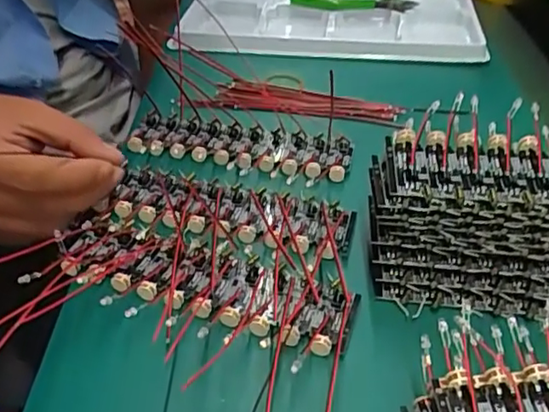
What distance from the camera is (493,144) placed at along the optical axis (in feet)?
1.03

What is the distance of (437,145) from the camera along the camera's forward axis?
31.1 centimetres

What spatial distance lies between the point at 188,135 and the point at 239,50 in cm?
15.5

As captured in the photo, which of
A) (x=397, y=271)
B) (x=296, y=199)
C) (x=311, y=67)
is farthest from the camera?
(x=311, y=67)

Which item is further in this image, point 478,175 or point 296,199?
point 296,199

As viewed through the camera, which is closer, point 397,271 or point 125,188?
point 397,271

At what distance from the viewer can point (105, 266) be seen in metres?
0.32

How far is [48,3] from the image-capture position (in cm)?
60.9

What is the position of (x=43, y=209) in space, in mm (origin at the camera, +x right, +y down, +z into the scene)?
(-131, 2, 330)

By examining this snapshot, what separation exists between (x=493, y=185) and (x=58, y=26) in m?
0.50

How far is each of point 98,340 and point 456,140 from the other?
207 mm

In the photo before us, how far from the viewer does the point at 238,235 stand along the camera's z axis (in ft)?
1.14

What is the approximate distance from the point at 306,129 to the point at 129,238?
0.16 metres

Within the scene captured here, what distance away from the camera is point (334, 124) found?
17.10 inches

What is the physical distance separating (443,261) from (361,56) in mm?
280

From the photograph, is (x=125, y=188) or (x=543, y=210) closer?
(x=543, y=210)

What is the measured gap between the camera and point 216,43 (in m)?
0.55

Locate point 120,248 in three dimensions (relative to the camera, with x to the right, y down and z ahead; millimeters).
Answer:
(-87, 24, 331)

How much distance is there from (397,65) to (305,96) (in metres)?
0.12

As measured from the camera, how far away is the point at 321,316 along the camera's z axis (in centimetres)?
30.0

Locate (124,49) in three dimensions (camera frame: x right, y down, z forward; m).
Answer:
(-0.171, -0.178, 0.669)

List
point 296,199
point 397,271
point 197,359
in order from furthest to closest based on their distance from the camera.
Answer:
point 296,199
point 397,271
point 197,359

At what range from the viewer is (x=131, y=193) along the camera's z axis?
36.8 centimetres
